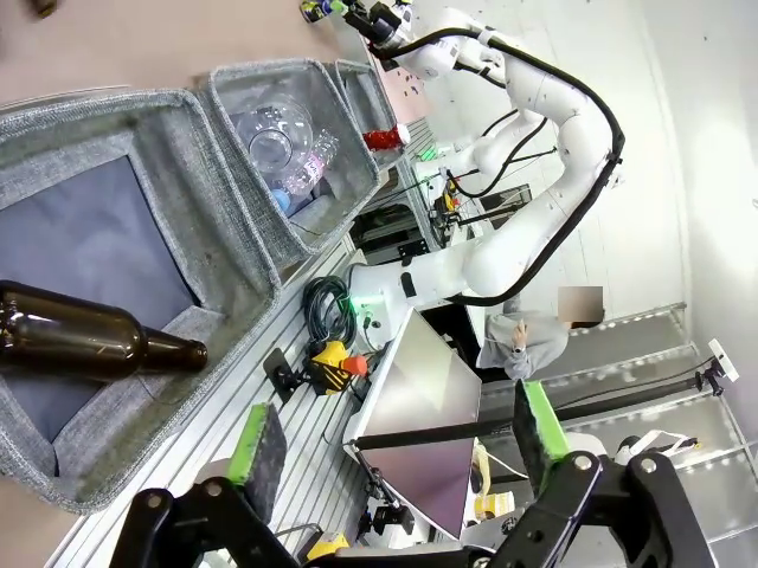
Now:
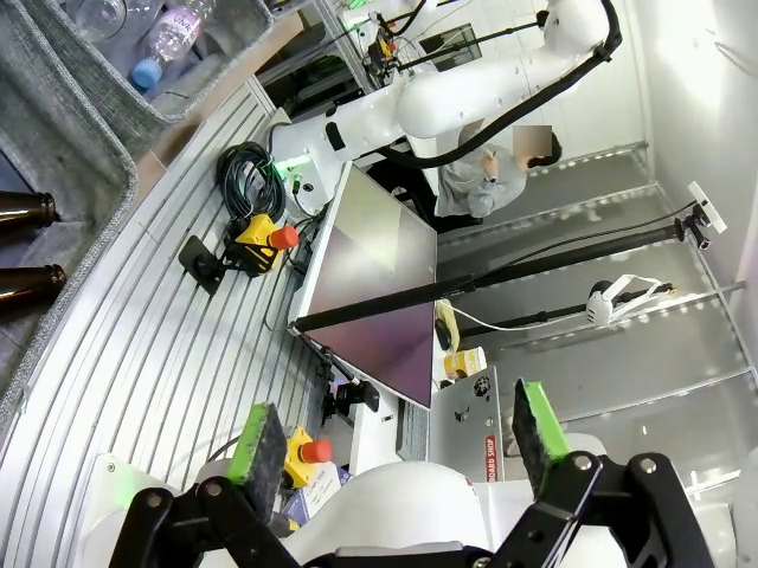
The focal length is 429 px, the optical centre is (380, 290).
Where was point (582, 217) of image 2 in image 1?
[617, 378]
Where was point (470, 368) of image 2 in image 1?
[499, 510]
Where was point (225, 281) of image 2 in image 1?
[297, 393]
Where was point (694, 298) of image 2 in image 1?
[720, 455]
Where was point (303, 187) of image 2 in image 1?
[372, 323]
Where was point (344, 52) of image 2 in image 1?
[412, 202]
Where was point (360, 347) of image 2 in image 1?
[404, 474]
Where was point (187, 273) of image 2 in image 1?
[268, 379]
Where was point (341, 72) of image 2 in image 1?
[406, 220]
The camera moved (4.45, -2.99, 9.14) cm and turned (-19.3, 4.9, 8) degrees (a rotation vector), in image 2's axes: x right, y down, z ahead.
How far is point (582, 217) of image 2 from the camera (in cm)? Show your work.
Match in image 1: (617, 378)
Lens distortion: too large to triangulate
Depth by eye ~ 310.1 cm
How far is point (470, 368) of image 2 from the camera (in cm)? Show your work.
Match in image 1: (499, 510)
Lens distortion: too large to triangulate
Depth by eye ~ 115.3 cm
